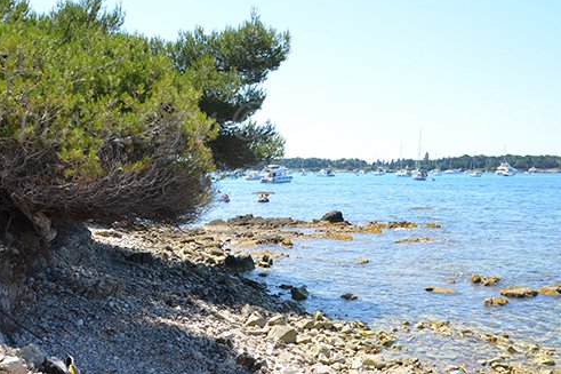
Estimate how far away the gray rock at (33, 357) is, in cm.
652.7
